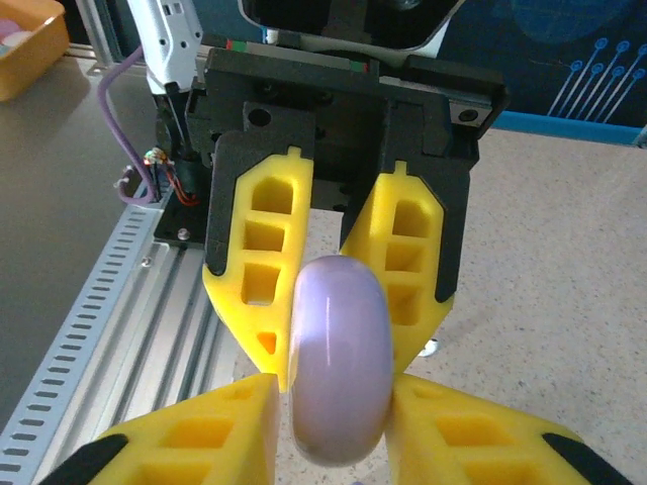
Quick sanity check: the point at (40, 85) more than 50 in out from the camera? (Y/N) N.
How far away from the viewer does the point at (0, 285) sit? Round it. 40 cm.
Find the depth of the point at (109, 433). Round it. 6 cm.
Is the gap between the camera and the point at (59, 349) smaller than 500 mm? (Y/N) Y.
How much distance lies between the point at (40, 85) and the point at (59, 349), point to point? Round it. 50 cm.
